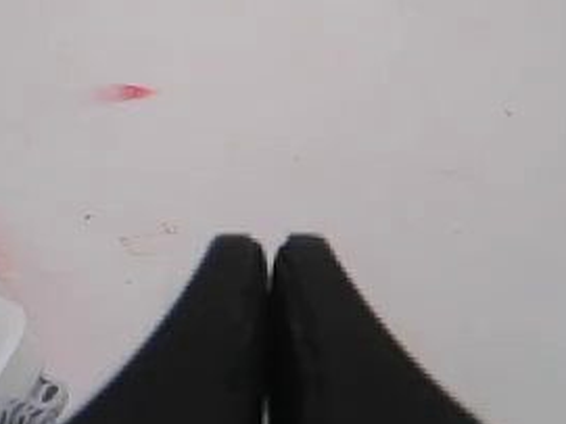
Question: Who's closer to the camera, point column 197, row 76 or point column 422, row 402?
Answer: point column 422, row 402

Question: Q: distance between point column 92, row 239 and point column 487, row 88? [centimeters] Just the number.
Answer: 18.3

Question: Give me the depth of point column 74, row 253. [centimeters] Just the number.
Answer: 39.9

Question: What is the true 3D distance from point column 410, row 120 to point column 74, row 253? [centimeters] Just the number.
Answer: 15.2

